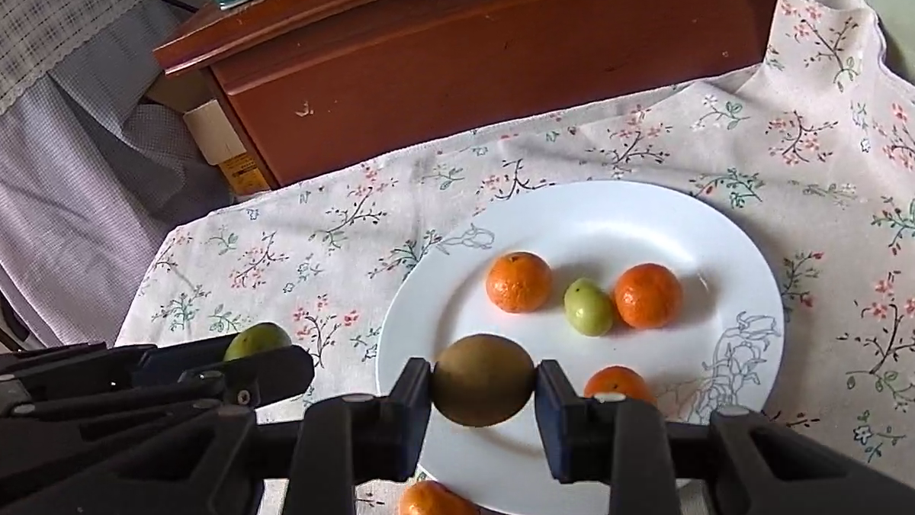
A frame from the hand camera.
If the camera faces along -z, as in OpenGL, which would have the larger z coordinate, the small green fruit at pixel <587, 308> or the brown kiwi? the brown kiwi
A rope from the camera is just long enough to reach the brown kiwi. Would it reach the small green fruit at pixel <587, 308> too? no
